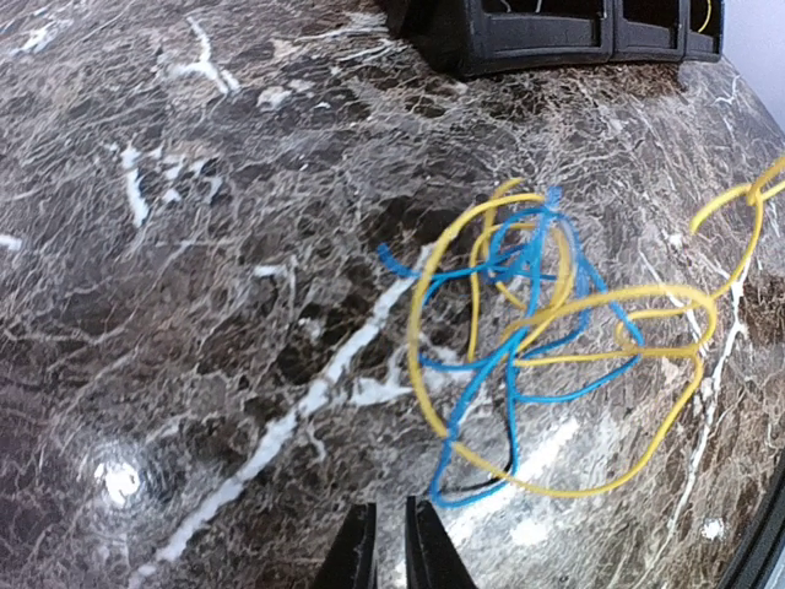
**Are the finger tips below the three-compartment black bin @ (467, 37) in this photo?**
Yes.

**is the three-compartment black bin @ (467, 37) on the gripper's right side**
Yes.

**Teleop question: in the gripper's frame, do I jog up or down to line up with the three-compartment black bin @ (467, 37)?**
Up.

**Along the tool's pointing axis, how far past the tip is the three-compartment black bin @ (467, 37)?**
0.120 m.

